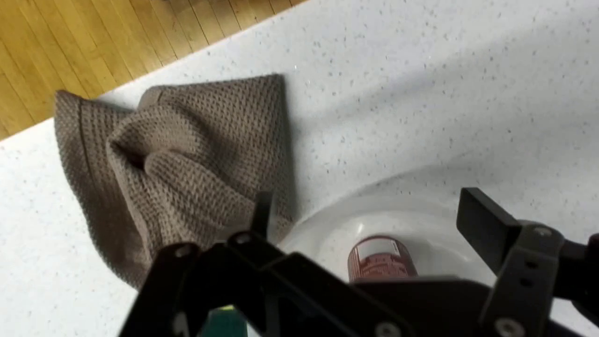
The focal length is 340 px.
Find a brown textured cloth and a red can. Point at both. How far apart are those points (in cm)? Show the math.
Brown textured cloth: at (171, 163), depth: about 23.8 cm
Red can: at (379, 260), depth: about 29.0 cm
Difference in the image plane: about 17.6 cm
Depth difference = 29.0 - 23.8 = 5.2 cm
Distance = sqrt(difference in the image plane^2 + depth difference^2) = sqrt(17.6^2 + 5.2^2) = 18.4 cm
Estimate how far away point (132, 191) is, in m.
0.246
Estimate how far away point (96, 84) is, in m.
1.160
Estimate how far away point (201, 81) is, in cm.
26.9
